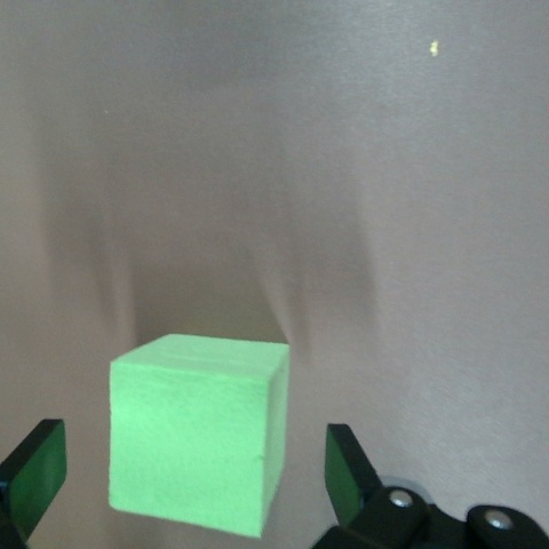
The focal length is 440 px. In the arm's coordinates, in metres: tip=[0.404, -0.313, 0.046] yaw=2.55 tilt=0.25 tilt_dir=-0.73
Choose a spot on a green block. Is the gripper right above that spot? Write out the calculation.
Green block: at (199, 429)
Going straight down, the gripper lands at: (196, 447)
Gap right in the image ≈ 0.002 m
Gap up in the image ≈ 0.009 m
Image right, in the arm's axes = (cos(yaw), sin(yaw)) = (cos(2.55), sin(2.55)) = (-0.830, 0.558)
Image up, in the arm's axes = (-sin(yaw), cos(yaw)) = (-0.558, -0.830)
Move = gap right · image right + gap up · image up = 0.002 · (-0.830, 0.558) + 0.009 · (-0.558, -0.830) = (-0.007, -0.006) m
Target = tip + move = (0.404, -0.313) + (-0.007, -0.006) = (0.397, -0.319) m
Distance to move = √((-0.007)² + (-0.006)²) = 0.009 m
Lined up (within 0.02 m)? 0.009 < 0.02, so yes
